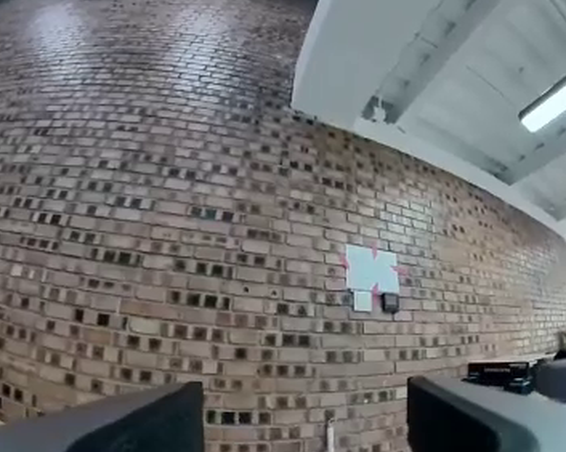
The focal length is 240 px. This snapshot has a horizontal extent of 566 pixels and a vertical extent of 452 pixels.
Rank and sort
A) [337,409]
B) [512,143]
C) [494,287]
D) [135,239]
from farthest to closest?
[512,143] > [494,287] > [135,239] > [337,409]

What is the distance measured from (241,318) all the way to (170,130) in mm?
980

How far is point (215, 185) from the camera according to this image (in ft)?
3.578

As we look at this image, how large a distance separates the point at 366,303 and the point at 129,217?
108.8 cm

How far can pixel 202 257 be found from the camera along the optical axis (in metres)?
0.938

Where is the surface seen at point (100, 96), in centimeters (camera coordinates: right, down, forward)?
(-105.4, -77.0, 118.6)

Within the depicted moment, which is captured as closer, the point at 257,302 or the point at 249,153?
the point at 257,302

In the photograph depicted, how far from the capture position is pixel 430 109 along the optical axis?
162.4 centimetres

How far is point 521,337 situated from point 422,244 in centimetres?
113.2

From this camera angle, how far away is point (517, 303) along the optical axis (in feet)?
4.106

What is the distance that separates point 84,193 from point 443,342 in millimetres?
1864

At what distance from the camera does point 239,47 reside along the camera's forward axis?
1644 millimetres

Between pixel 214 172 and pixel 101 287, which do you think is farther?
pixel 214 172

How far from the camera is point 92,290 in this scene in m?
0.785

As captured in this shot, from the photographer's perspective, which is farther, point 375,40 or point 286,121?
point 286,121

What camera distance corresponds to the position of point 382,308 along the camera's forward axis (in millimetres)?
1010

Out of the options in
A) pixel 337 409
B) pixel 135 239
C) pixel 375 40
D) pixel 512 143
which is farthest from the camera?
pixel 512 143

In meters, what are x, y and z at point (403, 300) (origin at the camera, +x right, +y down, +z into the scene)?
(0.582, 0.353, 1.050)

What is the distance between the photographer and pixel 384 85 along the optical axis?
1.567 metres

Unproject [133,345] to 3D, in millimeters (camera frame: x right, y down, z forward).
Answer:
(-546, 411, 741)

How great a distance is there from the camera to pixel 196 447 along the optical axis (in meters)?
0.061

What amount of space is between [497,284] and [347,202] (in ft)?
4.055

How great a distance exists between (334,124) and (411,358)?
1384mm
